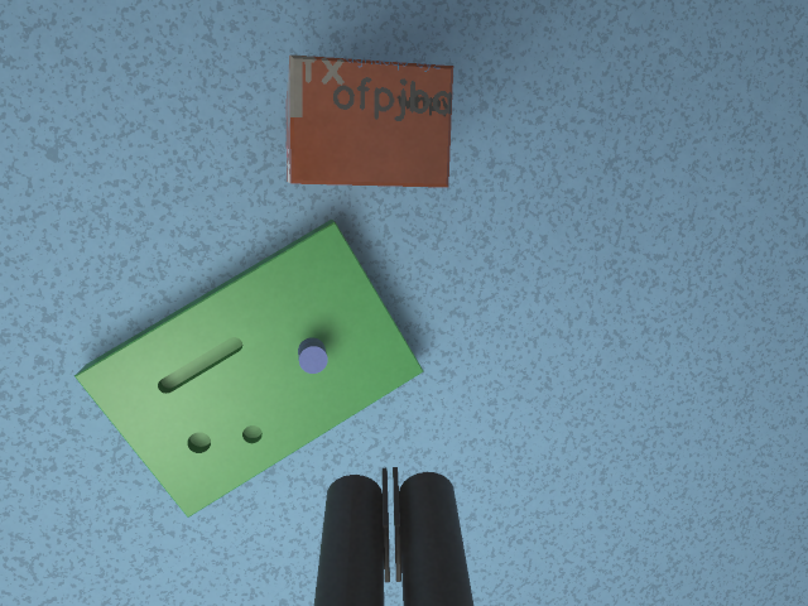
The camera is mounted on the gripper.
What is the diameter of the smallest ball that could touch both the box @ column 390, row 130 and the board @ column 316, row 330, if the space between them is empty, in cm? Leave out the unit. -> 1.3
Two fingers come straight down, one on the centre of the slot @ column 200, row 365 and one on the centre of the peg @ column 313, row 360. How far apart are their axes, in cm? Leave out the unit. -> 3.9
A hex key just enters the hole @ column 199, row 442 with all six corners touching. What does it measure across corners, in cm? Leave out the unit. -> 0.8
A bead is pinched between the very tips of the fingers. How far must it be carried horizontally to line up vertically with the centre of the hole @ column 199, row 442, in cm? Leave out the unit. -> 6.3
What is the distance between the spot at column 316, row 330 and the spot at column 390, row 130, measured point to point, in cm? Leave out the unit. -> 10.4
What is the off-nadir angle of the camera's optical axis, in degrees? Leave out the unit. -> 17
